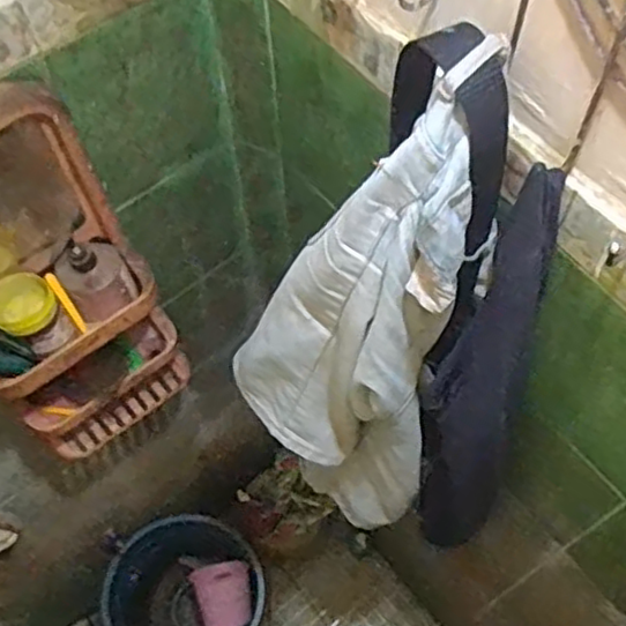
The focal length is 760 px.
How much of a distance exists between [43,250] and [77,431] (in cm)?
33.7

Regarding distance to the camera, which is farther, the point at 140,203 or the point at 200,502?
the point at 200,502

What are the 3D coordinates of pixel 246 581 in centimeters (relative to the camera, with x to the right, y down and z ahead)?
(-15.8, 64.0, 175.5)

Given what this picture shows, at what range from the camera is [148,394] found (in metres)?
1.198

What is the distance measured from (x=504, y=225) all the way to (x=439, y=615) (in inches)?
63.59

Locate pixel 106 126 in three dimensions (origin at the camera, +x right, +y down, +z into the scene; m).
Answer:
(-0.237, -0.210, 0.907)

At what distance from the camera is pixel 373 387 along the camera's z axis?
28.42 inches

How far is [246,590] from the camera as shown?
174.6cm

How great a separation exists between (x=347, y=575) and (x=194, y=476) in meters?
0.515

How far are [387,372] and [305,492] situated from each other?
4.346 feet

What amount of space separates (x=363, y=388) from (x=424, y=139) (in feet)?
0.928

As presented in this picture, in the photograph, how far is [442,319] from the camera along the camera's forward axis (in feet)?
2.368

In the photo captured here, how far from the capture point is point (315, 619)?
201.8 cm

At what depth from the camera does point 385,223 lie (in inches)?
24.30

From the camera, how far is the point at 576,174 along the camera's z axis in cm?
58.5

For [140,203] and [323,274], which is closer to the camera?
[323,274]

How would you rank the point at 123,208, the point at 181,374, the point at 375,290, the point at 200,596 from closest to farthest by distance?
1. the point at 375,290
2. the point at 123,208
3. the point at 181,374
4. the point at 200,596

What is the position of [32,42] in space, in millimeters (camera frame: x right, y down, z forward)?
(-267, -255, 763)

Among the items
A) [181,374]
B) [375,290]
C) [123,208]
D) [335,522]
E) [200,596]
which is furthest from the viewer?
[335,522]

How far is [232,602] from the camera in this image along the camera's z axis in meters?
1.766

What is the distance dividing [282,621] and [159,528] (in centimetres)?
44.8

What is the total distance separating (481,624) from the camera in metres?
1.904

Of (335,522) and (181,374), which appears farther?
(335,522)
